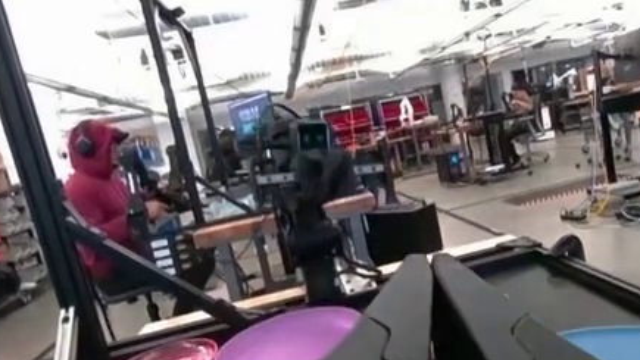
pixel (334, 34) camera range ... 5.2 m.
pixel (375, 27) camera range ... 5.2 m.
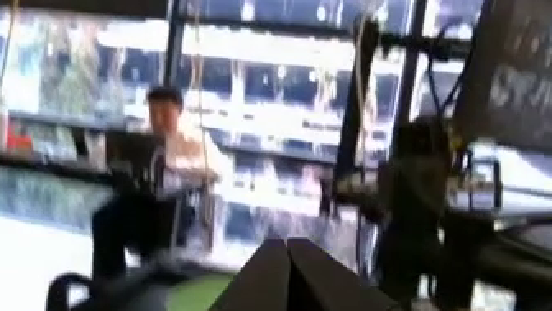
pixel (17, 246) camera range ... 3.3 m.
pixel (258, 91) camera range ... 3.3 m.
